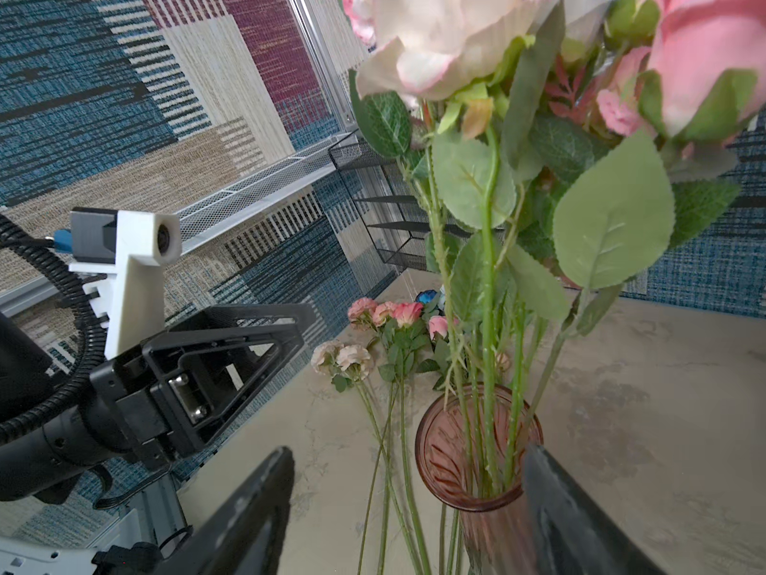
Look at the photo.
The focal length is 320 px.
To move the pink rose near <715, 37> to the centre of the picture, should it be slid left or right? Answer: left
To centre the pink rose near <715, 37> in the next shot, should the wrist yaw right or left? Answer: right
